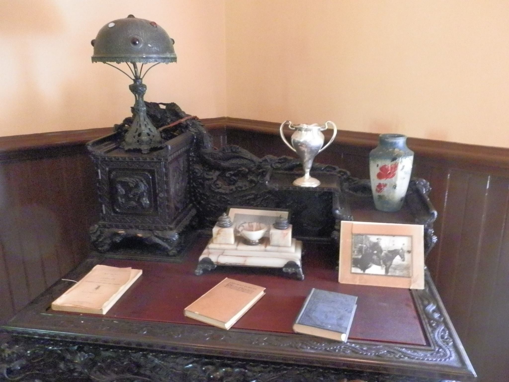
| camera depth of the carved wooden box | 2.00 metres |
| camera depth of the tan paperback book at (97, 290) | 1.85 metres |
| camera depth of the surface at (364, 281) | 1.88 metres |
